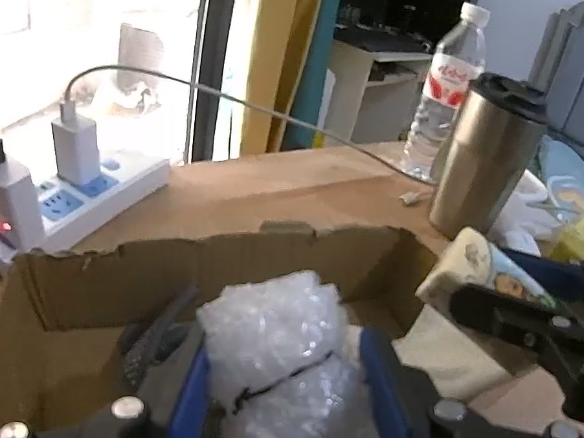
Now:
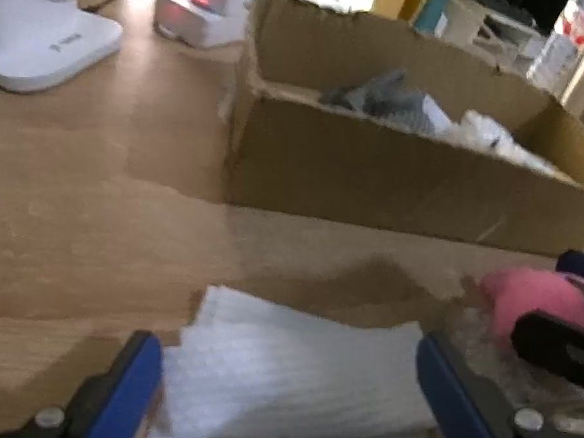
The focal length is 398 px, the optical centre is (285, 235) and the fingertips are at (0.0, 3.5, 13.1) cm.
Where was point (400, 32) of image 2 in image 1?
[178, 245]
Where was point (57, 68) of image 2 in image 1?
out of view
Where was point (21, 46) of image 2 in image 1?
out of view
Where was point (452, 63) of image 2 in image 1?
[253, 253]
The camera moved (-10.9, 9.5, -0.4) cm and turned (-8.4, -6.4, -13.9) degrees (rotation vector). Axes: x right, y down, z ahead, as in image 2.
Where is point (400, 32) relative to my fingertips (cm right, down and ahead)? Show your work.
In image 1: (178, 245)
Lens distortion: too large to triangulate
Depth by eye ≈ 22.7 cm
Right of the camera ≈ 7.5 cm
Down from the camera ≈ -13.2 cm
From the fingertips = (right, down, depth) - fingertips = (7.5, -13.2, 22.7) - (0.0, 3.5, 13.1) = (7.5, -16.7, 9.6) cm
Between the fingers? no
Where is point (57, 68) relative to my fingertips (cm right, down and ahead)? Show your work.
In image 1: out of view, so can't triangulate
Depth by eye ≈ 19.5 cm
Right of the camera ≈ -13.7 cm
Down from the camera ≈ -10.0 cm
From the fingertips = (right, down, depth) - fingertips = (-13.7, -10.0, 19.5) - (0.0, 3.5, 13.1) = (-13.7, -13.5, 6.4) cm
Between the fingers? no
